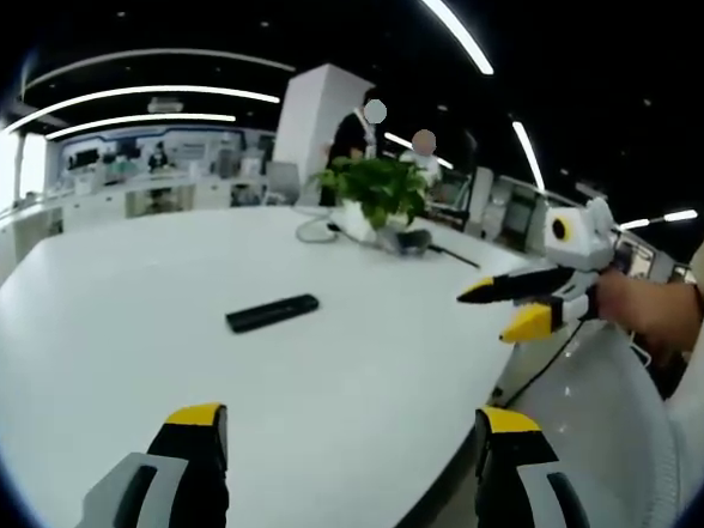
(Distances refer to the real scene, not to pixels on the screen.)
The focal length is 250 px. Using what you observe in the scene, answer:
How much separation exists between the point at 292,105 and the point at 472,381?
315.8 centimetres

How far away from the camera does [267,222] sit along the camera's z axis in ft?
2.985

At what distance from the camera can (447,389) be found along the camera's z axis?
273 millimetres

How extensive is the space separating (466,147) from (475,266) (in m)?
1.482

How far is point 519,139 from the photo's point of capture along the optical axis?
10.201ft

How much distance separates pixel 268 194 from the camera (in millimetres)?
2167

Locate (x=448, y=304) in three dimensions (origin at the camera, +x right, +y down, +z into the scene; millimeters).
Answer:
(203, 84, 505)

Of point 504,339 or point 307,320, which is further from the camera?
point 307,320

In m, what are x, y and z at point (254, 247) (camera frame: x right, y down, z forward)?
(-0.254, -0.046, 0.630)

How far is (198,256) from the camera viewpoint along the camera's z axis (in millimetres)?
516

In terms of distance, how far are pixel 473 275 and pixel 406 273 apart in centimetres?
25.5

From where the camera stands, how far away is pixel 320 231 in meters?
0.863

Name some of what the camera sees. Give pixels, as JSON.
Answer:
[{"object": "table", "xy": [101, 333]}]

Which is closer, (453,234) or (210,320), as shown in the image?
(210,320)

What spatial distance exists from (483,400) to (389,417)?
0.132 metres

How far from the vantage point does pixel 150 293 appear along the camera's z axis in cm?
33.7

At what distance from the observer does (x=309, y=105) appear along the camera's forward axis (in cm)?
238.5

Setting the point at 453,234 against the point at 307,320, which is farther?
the point at 453,234
